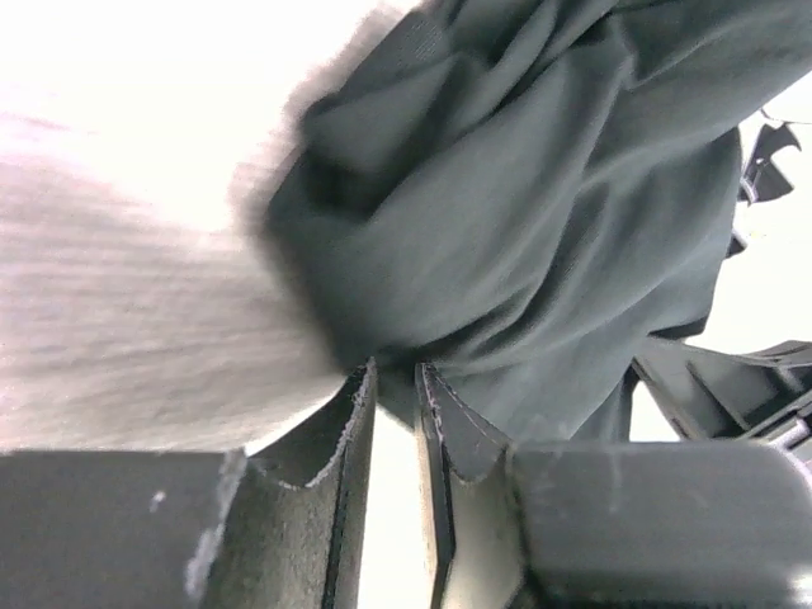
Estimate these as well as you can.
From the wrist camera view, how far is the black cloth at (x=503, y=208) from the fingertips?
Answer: The black cloth at (x=503, y=208) is 5.6 cm away.
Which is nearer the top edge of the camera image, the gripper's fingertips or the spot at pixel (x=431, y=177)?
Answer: The spot at pixel (x=431, y=177) is closer to the top edge than the gripper's fingertips.
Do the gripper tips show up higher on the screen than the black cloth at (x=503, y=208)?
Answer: No.
